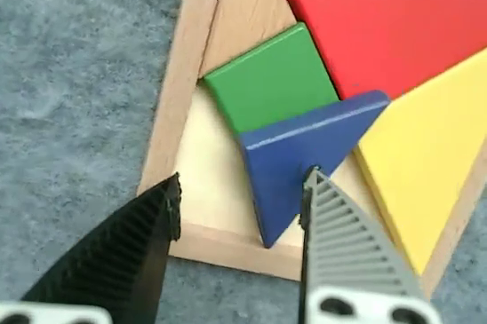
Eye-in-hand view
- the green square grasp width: 2.5cm.
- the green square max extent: 3.6cm.
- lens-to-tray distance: 12.9cm.
